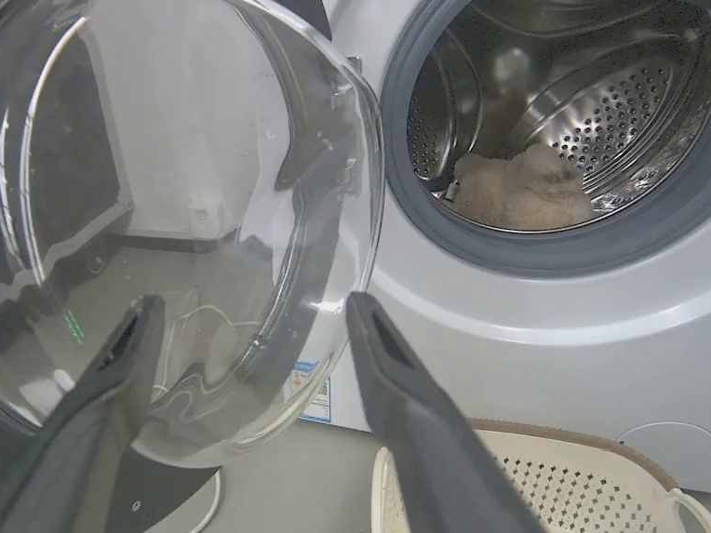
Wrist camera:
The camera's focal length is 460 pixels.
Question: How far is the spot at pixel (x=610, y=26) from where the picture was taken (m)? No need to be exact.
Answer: The depth is 0.74 m.

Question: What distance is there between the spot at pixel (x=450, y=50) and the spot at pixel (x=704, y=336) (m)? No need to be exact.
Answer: They're about 0.53 m apart.

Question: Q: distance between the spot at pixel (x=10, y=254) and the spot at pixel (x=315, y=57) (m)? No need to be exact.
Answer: 0.19 m

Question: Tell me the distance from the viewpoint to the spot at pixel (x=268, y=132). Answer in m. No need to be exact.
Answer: The spot at pixel (x=268, y=132) sits about 0.27 m away.

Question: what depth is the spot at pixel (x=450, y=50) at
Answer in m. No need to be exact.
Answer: Somewhere near 0.78 m.

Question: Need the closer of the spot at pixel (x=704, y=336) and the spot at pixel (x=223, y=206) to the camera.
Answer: Going with the spot at pixel (x=223, y=206).

